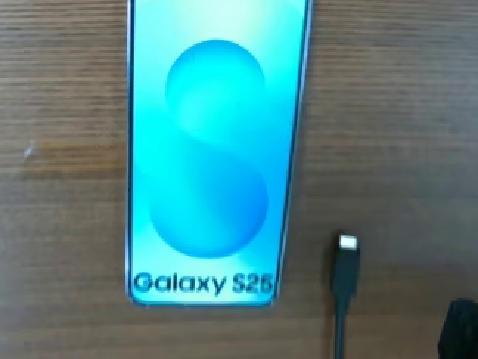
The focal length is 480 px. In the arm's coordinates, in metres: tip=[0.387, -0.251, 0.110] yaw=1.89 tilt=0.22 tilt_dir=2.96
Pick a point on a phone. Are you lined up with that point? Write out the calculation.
Phone: at (216, 132)
Spot straight below the gripper: (183, 168)
Gap right in the image ≈ 0.014 m
Gap up in the image ≈ 0.016 m
Image right, in the arm's axes = (cos(yaw), sin(yaw)) = (cos(1.89), sin(1.89)) = (-0.314, 0.949)
Image up, in the arm's axes = (-sin(yaw), cos(yaw)) = (-0.949, -0.314)
Move = gap right × image right + gap up × image up = 0.014 × (-0.314, 0.949) + 0.016 × (-0.949, -0.314) = (-0.020, 0.008) m
New position = tip + move = (0.387, -0.251) + (-0.020, 0.008) = (0.367, -0.243) m
Distance to move = √((-0.020)² + 0.008²) = 0.022 m
Lined up (within 0.02 m)? 0.022 ≥ 0.02, so no
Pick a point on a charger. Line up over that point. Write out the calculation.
Charger: at (345, 256)
Spot straight below the gripper: (183, 168)
Gap right in the image ≈ 0.076 m
Gap up in the image ≈ -0.046 m
Image right, in the arm's axes = (cos(yaw), sin(yaw)) = (cos(1.89), sin(1.89)) = (-0.314, 0.949)
Image up, in the arm's axes = (-sin(yaw), cos(yaw)) = (-0.949, -0.314)
Move = gap right × image right + gap up × image up = 0.076 × (-0.314, 0.949) + (-0.046) × (-0.949, -0.314) = (0.020, 0.087) m
New position = tip + move = (0.387, -0.251) + (0.020, 0.087) = (0.407, -0.164) m
Distance to move = √(0.020² + 0.087²) = 0.089 m
Lined up before the move (within 0.02 m)? 0.089 ≥ 0.02, so no
